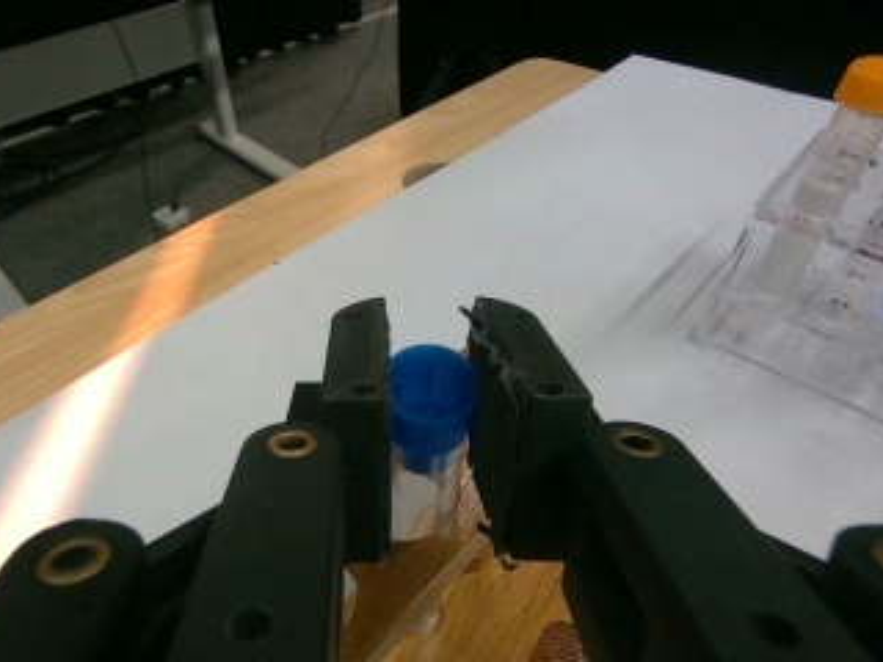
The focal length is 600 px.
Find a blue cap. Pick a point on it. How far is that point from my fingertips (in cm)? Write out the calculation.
Where the fingertips would meet: pixel (423, 372), depth: about 11.4 cm
Blue cap: pixel (431, 373), depth: about 8.9 cm
Ahead = object depth - fingertip depth = 8.9 - 11.4 = -2.5 cm
Right of the fingertips: about -0.1 cm
Down from the fingertips: about -0.1 cm
Total distance = sqrt(ahead^2 + right^2 + down^2) = sqrt((-2.5)^2 + (-0.1)^2 + (-0.1)^2) = 2.5 cm
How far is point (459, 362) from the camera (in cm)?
8.9
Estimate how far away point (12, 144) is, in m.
1.78
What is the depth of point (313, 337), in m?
0.28
